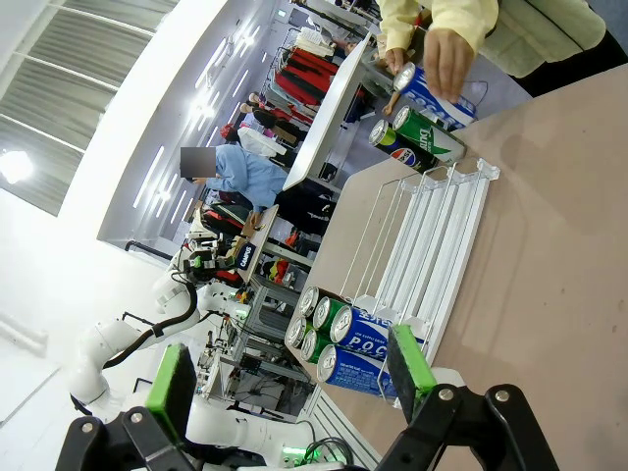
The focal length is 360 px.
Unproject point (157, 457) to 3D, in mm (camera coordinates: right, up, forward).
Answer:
(-40, -54, 72)

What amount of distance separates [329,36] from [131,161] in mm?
2829

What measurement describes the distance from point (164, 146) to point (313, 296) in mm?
4611

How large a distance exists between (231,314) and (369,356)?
2415mm

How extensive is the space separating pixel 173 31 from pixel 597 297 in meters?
4.676

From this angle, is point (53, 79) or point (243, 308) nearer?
point (243, 308)

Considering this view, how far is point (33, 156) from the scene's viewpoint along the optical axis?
10.513ft

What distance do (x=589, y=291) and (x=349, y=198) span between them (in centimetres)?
84.2

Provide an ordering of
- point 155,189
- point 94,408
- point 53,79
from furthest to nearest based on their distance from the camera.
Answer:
point 155,189 → point 53,79 → point 94,408

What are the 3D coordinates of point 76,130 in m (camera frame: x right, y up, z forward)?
(-2.794, 1.318, 3.341)

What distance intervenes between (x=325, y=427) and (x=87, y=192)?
12.782 ft

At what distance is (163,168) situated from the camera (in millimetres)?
4781

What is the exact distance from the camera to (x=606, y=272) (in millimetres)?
273

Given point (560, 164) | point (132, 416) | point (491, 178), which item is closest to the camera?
point (132, 416)

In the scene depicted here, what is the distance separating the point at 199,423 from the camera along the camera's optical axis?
31.60 inches

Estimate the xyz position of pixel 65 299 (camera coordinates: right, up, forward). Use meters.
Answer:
(-3.023, -0.679, 3.514)

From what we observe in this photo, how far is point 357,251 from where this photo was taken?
0.856 m

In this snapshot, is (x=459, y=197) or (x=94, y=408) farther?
(x=94, y=408)

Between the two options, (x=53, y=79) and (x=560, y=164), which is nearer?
(x=560, y=164)

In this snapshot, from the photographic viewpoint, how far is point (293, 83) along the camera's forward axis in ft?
13.280

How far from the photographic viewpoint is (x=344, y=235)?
3.284ft

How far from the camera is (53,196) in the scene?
338.3cm

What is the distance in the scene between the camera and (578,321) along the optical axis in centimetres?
28.6
